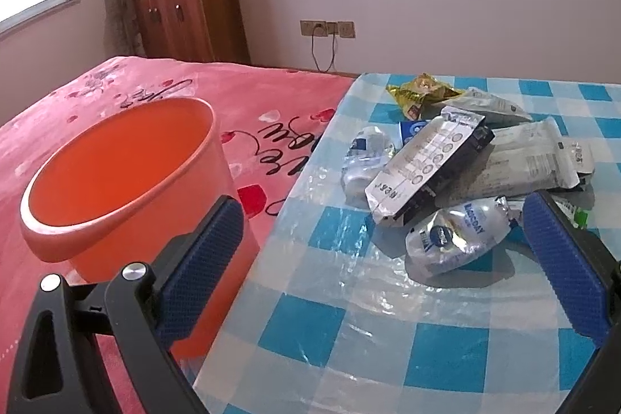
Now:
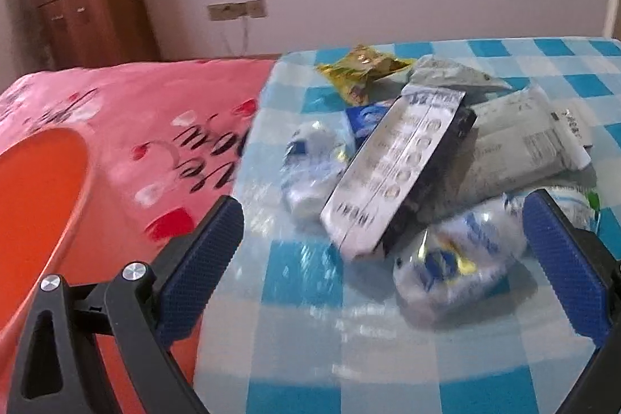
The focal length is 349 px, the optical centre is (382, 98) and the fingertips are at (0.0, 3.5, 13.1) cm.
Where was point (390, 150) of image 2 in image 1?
[423, 151]
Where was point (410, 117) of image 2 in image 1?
[442, 130]
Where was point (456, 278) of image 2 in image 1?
[449, 248]
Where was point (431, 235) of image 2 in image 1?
[439, 215]
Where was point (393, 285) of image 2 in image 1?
[405, 246]
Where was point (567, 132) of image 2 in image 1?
[567, 159]
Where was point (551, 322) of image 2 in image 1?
[518, 300]
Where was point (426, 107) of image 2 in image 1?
[455, 124]
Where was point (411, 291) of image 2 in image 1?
[415, 250]
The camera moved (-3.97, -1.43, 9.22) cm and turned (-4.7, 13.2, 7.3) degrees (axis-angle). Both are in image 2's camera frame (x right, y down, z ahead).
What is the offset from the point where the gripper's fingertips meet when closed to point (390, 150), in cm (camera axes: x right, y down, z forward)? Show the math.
Same point in image 1: (423, 151)
Lens distortion: small
With the camera's turn undone = (423, 151) rotated by (4.7, -13.2, -7.3) degrees = (347, 121)
Disparity in x = 347 - 390 = -43 px
Pixels from centre = 347 - 382 = -35 px
Depth = (focal length * move right - pixels from centre * move ahead) / disparity = (349 * (-3.97) - (-35) * 9.22) / (-43) = (-1385.53 - (-322.7)) / (-43) = -1062.83 / (-43) = 24.7 cm
Right of the camera = (x - centre x) * depth / focal length = (390 - 382) * 24.7 / 349 = 0.6 cm
Down from the camera = (y - centre y) * depth / focal length = (150 - 98) * 24.7 / 349 = 3.7 cm
From the fingertips = (right, down, depth) - fingertips = (0.6, 3.7, 24.7) - (0.0, 3.5, 13.1) = (0.6, 0.2, 11.6) cm
Would the fingertips close on that exact spot? no
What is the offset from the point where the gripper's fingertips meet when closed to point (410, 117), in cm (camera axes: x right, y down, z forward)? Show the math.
Same point in image 1: (442, 130)
Lens distortion: small
With the camera's turn undone = (442, 130) rotated by (4.7, -13.2, -7.3) degrees = (363, 98)
Disparity in x = 363 - 410 = -47 px
Pixels from centre = 363 - 382 = -19 px
Depth = (focal length * move right - pixels from centre * move ahead) / disparity = (349 * (-3.97) - (-19) * 9.22) / (-47) = (-1385.53 - (-175.18)) / (-47) = -1210.35 / (-47) = 25.8 cm
Right of the camera = (x - centre x) * depth / focal length = (410 - 382) * 25.8 / 349 = 2.1 cm
Down from the camera = (y - centre y) * depth / focal length = (117 - 98) * 25.8 / 349 = 1.4 cm
From the fingertips = (right, down, depth) - fingertips = (2.1, 1.4, 25.8) - (0.0, 3.5, 13.1) = (2.1, -2.1, 12.7) cm
Would the fingertips close on that exact spot? no
